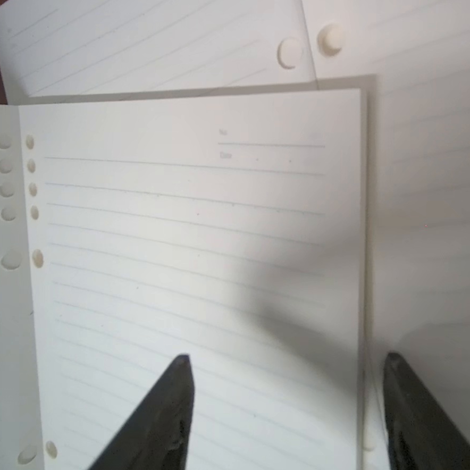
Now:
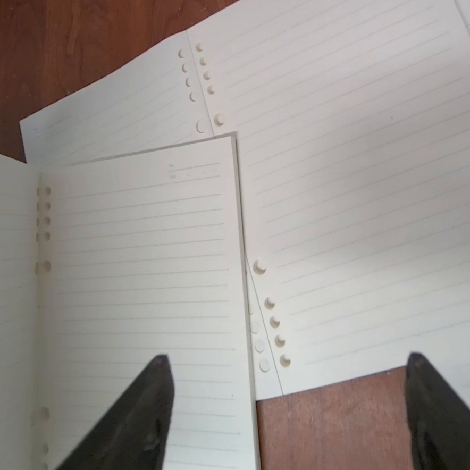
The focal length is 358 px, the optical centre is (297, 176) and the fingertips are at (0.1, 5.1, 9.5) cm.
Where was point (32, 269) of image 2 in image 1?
[12, 260]
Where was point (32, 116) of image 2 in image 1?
[4, 6]
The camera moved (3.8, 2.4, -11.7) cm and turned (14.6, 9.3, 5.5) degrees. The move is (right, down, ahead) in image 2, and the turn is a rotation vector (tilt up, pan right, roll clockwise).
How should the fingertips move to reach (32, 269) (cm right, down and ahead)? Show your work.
In image 1: (12, 260)
Lens distortion: small
Corrected for the turn = (12, 260) rotated by (-14.6, -9.3, -5.5) degrees = (-128, 431)
Parallax in y = 431 - 269 = 162 px
Pixels from centre = 431 - 176 = 255 px
Depth = (focal length * move down - pixels from centre * move ahead) / parallax = (358 * 2.4 - 255 * (-11.7)) / 162 = (859.2 - (-2983.5)) / 162 = 3842.7 / 162 = 23.7 cm
Right of the camera ~ -17.6 cm
Down from the camera ~ 5.7 cm
From the fingertips = (right, down, depth) - fingertips = (-17.6, 5.7, 23.7) - (0.1, 5.1, 9.5) = (-17.7, 0.6, 14.2) cm
Would closing now pinch that exact spot? no
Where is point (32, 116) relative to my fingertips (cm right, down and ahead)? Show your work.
In image 1: (4, 6)
Lens distortion: small
Corrected for the turn = (4, 6) rotated by (-14.6, -9.3, -5.5) degrees = (-90, 123)
Parallax in x = -90 - 32 = -122 px
Pixels from centre = -90 - 297 = -387 px
Depth = (focal length * move right - pixels from centre * move ahead) / parallax = (358 * 3.8 - (-387) * (-11.7)) / (-122) = (1360.4 - 4527.9) / (-122) = -3167.5 / (-122) = 26.0 cm
Right of the camera ~ -19.3 cm
Down from the camera ~ -4.1 cm
From the fingertips = (right, down, depth) - fingertips = (-19.3, -4.1, 26.0) - (0.1, 5.1, 9.5) = (-19.4, -9.2, 16.5) cm
Would closing now pinch that exact spot? no
